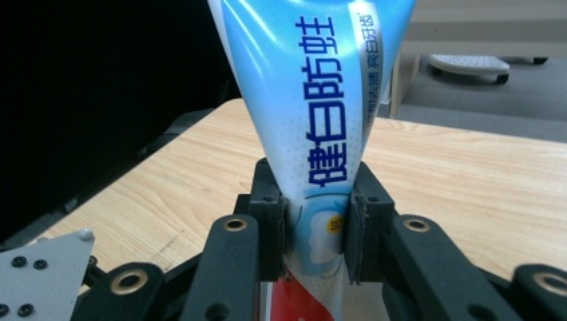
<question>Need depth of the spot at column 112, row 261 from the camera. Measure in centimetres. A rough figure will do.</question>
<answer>That's 27 cm.</answer>
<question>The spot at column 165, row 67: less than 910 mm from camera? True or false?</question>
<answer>false</answer>
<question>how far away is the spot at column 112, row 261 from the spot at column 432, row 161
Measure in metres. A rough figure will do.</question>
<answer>That's roughly 0.34 m.</answer>
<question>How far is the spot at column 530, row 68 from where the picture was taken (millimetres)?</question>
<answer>It's roughly 1633 mm from the lens.</answer>
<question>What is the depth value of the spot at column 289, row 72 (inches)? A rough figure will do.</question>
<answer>The spot at column 289, row 72 sits about 3 in away.</answer>
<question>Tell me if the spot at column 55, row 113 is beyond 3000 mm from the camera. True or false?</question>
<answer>false</answer>
